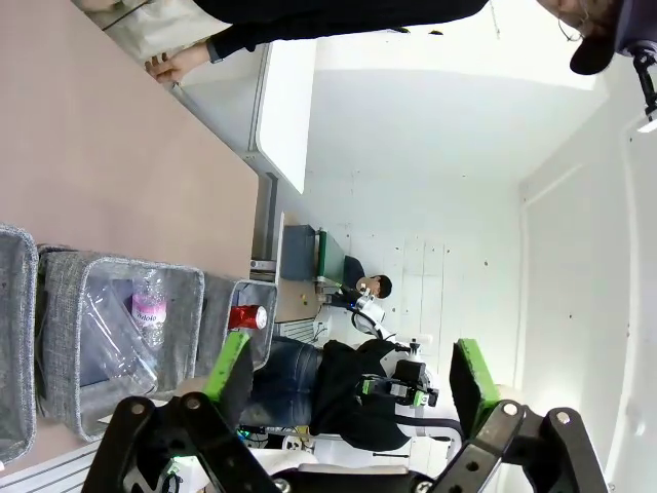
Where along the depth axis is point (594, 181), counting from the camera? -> 195.5 centimetres
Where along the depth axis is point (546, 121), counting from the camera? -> 214.4 centimetres
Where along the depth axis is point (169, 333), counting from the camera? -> 60.4 centimetres
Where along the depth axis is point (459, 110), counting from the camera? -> 226.6 centimetres
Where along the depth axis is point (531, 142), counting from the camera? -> 243.2 centimetres
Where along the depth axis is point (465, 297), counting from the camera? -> 307.0 centimetres
